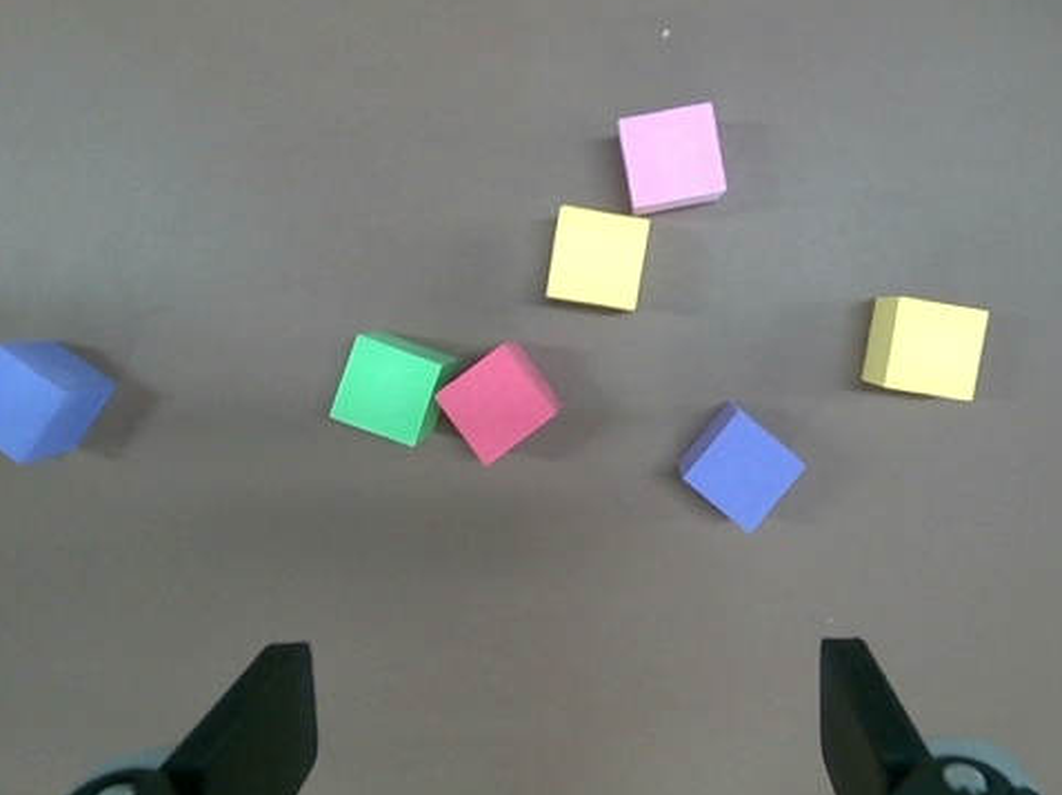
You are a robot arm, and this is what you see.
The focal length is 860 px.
[request] Give me the width of the yellow foam cube seen at [923, 347], please.
[reply] Best guess: 7.3 cm.
[request] The green block: how wide?
[reply] Best guess: 6.3 cm.
[request] Work out how far the yellow foam cube seen at [923, 347] is from the camera's viewpoint.
[reply] Approximately 57.1 cm.
[request] From where this photo was taken, how far away is the green block?
[reply] Estimated at 57.5 cm.
